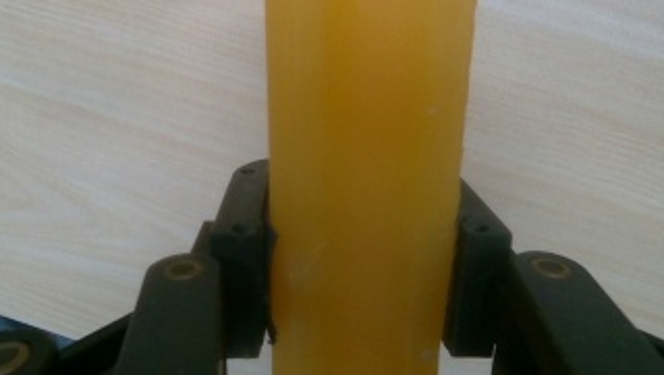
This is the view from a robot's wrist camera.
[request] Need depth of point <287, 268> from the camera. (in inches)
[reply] Point <287, 268> sits about 3.1 inches away.
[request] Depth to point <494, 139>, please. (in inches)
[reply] About 7.0 inches.
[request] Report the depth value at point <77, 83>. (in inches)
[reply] Maybe 6.9 inches.
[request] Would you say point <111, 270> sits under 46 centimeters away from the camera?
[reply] yes
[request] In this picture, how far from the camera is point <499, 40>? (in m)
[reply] The camera is 0.168 meters from point <499, 40>.
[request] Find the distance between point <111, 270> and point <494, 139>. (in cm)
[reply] 17.2 centimeters or so.
